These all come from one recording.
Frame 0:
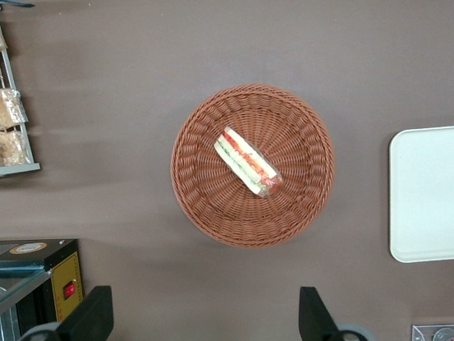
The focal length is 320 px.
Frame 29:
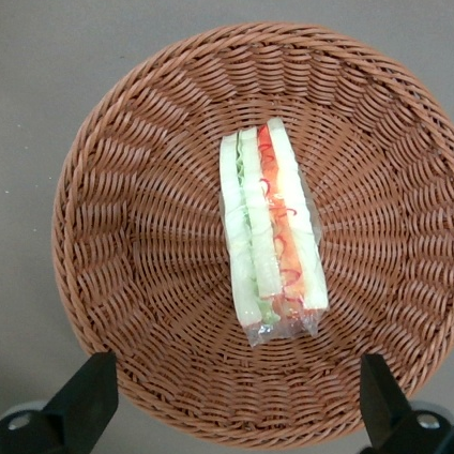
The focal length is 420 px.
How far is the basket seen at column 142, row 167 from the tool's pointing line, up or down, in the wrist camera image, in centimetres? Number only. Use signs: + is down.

-7.1

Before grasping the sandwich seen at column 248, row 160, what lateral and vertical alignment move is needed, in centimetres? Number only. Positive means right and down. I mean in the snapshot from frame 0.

+4.1, -3.8

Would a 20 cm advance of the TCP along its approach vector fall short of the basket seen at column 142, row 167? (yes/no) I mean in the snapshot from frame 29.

No.

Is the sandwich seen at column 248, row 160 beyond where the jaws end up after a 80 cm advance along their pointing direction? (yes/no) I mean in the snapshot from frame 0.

No.

